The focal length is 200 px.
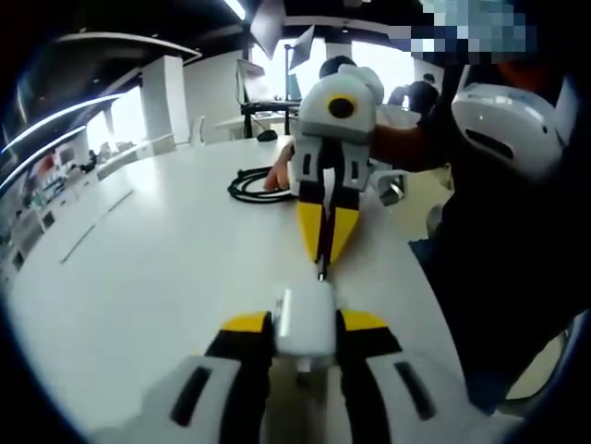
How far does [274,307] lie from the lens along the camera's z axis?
138mm

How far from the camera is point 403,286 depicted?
0.476 feet

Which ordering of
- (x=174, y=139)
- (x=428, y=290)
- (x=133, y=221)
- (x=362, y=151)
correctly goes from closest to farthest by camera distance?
1. (x=428, y=290)
2. (x=362, y=151)
3. (x=133, y=221)
4. (x=174, y=139)

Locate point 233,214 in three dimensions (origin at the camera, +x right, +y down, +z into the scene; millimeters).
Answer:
(-90, -11, 250)

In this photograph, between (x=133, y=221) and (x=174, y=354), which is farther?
(x=133, y=221)

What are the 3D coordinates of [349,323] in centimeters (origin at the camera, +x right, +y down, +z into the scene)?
(2.5, 5.2, 8.9)

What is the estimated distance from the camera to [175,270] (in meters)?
0.166

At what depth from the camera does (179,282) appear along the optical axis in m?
0.154

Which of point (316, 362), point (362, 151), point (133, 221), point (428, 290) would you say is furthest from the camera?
point (133, 221)

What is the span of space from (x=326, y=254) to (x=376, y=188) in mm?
811

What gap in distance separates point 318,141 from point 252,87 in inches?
33.08

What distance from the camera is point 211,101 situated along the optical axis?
370.8 cm

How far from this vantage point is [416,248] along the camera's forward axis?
373mm

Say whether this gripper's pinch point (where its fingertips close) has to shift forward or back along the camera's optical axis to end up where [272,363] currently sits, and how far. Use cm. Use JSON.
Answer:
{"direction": "back", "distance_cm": 2.4}

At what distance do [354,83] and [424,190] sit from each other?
2091mm

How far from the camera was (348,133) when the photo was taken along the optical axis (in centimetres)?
16.5

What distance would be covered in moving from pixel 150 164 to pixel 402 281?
0.911m

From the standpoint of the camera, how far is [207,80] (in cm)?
339.6

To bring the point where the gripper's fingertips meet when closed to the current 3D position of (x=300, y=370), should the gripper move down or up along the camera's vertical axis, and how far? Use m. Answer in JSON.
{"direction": "down", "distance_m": 0.025}

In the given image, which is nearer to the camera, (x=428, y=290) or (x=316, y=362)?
(x=316, y=362)

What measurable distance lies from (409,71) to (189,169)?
5.441 metres

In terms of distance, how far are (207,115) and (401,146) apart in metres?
5.016

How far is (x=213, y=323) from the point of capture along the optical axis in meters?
0.123

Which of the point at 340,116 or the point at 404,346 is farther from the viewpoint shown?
the point at 340,116

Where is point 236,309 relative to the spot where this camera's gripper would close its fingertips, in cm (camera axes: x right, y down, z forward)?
(-4.7, 1.7, 1.1)

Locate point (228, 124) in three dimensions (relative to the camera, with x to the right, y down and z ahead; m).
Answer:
(-0.864, -1.170, 2.024)

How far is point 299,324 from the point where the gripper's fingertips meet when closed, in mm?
40
